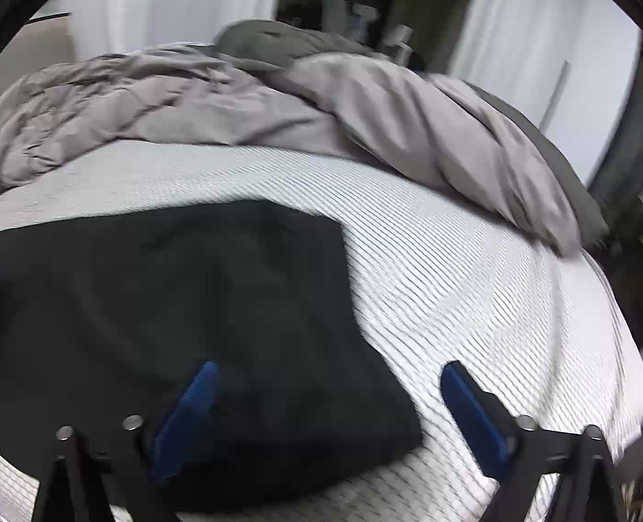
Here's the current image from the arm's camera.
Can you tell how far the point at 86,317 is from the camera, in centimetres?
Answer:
Estimated at 16.5 cm.
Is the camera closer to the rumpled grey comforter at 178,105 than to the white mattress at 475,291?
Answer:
No
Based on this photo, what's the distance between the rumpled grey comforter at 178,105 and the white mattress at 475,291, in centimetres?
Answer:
~73.5 cm
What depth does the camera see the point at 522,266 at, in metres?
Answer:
It's about 0.365 m away.
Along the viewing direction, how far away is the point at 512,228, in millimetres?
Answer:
Somewhere near 450 mm.
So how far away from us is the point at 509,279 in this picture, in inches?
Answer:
Estimated at 13.2 in.
